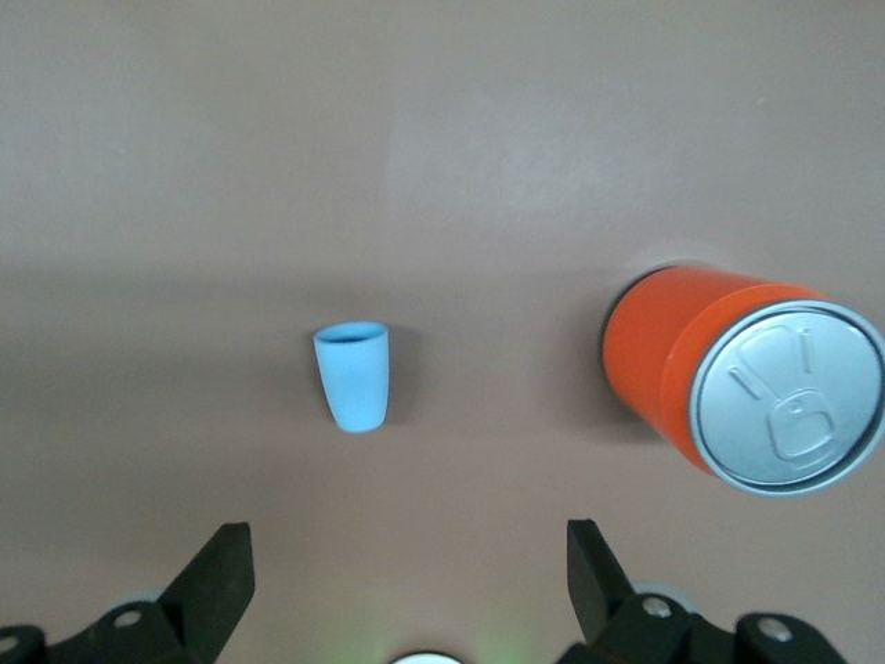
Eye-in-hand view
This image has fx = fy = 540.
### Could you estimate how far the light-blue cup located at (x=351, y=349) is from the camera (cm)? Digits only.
55.2

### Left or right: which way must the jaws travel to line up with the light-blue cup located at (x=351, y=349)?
left

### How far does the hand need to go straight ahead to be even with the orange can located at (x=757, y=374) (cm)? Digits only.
26.6

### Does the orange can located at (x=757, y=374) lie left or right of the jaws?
right

